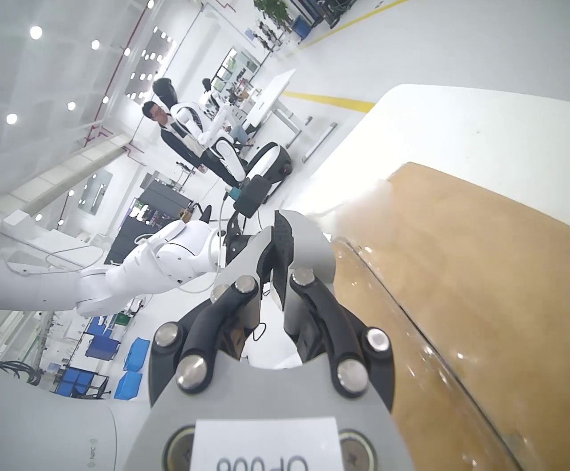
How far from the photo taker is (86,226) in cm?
554.2

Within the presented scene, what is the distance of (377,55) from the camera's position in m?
1.985

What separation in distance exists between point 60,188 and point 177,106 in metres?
5.034

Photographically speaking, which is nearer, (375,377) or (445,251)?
(375,377)

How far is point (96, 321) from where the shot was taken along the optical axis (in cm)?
397.2

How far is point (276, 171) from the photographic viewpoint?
210.0 centimetres

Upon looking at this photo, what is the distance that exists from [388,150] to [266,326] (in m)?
1.340

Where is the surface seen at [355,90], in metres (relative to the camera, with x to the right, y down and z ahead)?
(0.741, -1.295, 1.994)

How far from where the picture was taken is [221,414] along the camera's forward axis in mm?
48

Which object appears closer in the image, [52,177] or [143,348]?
[143,348]

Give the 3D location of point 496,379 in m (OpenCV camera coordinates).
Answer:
(0.125, 0.089, 0.105)

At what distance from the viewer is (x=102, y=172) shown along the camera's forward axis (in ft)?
18.487

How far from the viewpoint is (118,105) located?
582.1 centimetres

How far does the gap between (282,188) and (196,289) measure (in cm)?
174.7

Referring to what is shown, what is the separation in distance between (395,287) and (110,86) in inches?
312.76

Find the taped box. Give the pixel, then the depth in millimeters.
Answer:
[467, 267], 146 millimeters

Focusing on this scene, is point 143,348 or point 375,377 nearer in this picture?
point 375,377

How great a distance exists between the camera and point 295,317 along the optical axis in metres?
0.087
